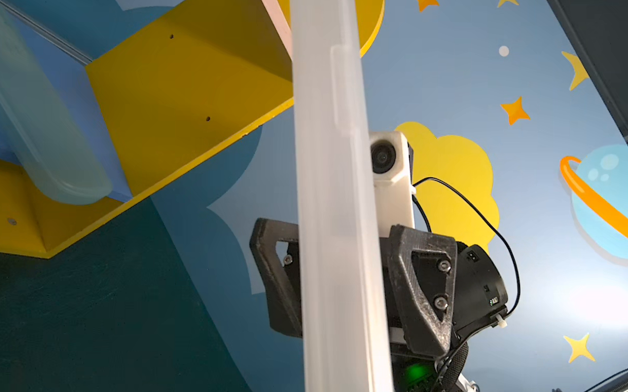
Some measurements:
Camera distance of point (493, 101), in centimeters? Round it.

74cm.

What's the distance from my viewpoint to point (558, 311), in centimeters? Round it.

65cm.

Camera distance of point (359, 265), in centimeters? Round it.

7cm.

